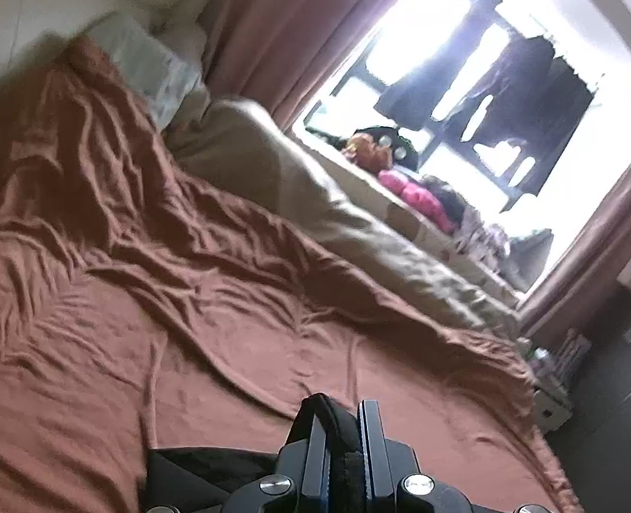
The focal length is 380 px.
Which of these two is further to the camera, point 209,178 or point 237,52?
point 237,52

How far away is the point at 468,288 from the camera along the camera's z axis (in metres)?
1.275

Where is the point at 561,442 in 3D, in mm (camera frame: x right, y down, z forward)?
(1313, 948, 1490)

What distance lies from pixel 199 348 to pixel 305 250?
43.2 cm

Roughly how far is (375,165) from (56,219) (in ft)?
5.357

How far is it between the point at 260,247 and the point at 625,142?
2.318 meters

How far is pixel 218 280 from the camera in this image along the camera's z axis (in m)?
0.689

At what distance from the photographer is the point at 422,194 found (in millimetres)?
1812

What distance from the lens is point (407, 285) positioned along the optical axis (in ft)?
3.625

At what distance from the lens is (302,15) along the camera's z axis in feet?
4.264

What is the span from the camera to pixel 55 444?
255 mm

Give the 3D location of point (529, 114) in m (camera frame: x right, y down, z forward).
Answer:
(1.217, -0.888, 1.828)

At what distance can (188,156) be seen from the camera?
0.943 m

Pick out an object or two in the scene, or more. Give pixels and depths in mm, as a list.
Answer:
- brown bedsheet (66, 317): 399 mm

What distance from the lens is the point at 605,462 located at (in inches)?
46.69

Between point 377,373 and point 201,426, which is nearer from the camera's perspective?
point 201,426

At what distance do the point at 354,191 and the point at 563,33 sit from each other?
5.613ft

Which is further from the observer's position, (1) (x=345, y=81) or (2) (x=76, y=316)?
(1) (x=345, y=81)
